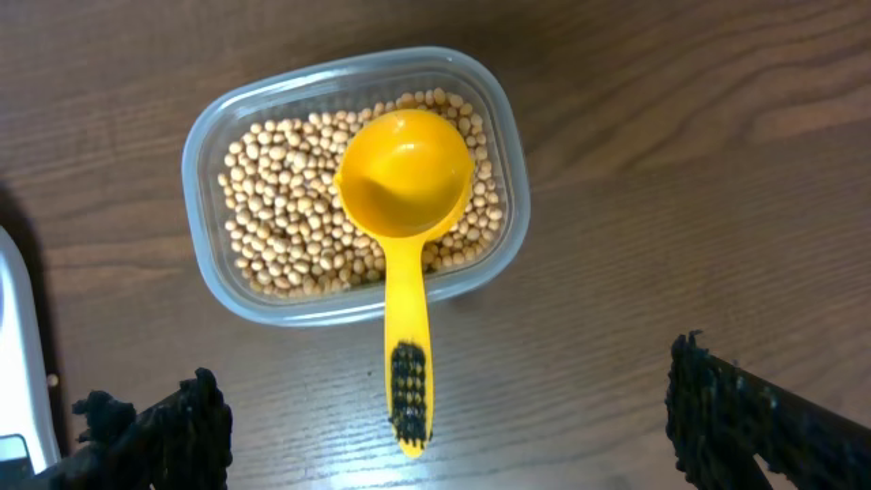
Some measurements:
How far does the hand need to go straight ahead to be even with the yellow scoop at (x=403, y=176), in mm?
145
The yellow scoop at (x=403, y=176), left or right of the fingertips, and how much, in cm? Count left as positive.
1.5
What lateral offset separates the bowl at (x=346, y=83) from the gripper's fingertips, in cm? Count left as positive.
4.3
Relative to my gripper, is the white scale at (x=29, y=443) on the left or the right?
left
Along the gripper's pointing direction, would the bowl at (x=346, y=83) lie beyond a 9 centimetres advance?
yes
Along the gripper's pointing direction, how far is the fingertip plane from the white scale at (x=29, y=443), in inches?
4.6
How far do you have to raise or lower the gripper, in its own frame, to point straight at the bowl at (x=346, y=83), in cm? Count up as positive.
5.2
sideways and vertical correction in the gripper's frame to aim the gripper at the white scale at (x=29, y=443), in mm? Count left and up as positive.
244, -149
